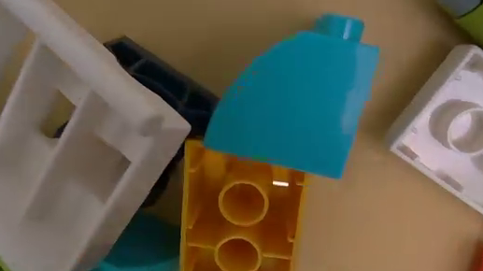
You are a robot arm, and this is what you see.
What depth would a depth sensor at the camera report for the blue curved block at [293, 104]? I need it in centimetres.
7.7 centimeters

What depth would a depth sensor at the camera report for the orange block at [237, 256]? I need it in centimetres.
10.5 centimeters

open gripper how much for the blue curved block at [293, 104]? I need it in centimetres.
2.6 centimeters

